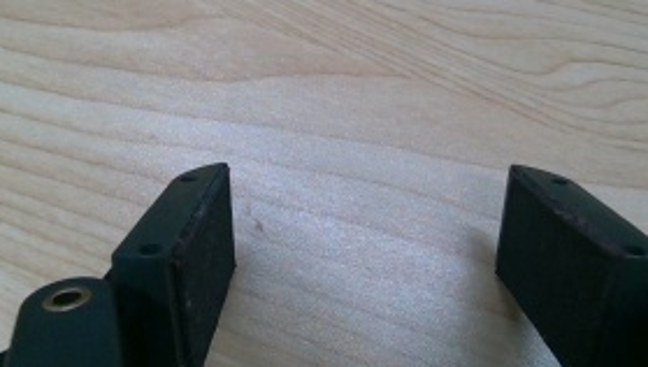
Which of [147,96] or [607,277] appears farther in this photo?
[147,96]

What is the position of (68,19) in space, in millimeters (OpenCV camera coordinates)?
(-73, -47, 143)

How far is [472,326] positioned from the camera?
0.102 metres

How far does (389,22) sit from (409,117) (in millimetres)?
33

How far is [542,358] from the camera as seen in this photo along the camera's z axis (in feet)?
0.324

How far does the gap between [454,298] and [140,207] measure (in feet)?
0.235

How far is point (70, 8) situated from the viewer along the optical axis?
0.477 ft

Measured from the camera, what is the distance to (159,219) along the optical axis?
0.244ft

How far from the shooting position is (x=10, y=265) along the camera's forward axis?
0.108 metres

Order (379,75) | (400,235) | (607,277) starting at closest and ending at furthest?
(607,277)
(400,235)
(379,75)

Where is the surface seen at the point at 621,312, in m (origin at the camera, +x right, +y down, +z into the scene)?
(0.039, 0.017, 0.066)

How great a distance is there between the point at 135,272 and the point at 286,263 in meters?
0.046

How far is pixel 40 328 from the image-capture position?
0.191 feet

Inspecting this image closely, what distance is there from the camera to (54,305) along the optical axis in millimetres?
63

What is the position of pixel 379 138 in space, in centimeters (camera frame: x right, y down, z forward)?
(1.4, -1.1, 12.4)

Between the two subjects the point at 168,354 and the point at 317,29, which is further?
the point at 317,29

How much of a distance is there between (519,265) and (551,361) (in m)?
0.025

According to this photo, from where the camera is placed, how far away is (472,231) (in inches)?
4.41

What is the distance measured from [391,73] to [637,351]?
8.8 centimetres

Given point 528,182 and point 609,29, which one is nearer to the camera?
point 528,182

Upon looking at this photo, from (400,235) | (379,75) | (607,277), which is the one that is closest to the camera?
(607,277)

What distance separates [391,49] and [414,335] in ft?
0.251

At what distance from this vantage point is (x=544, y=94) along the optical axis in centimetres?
13.0
